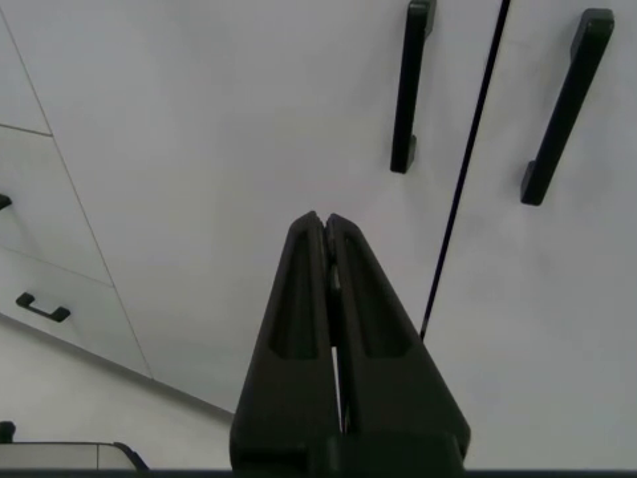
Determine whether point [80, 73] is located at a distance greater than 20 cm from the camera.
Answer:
yes
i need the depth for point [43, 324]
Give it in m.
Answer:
about 0.745 m
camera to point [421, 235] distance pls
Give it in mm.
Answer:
about 334 mm
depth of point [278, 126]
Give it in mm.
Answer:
about 334 mm
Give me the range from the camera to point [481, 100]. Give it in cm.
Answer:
about 25.8 cm
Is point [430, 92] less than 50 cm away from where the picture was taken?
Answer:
yes
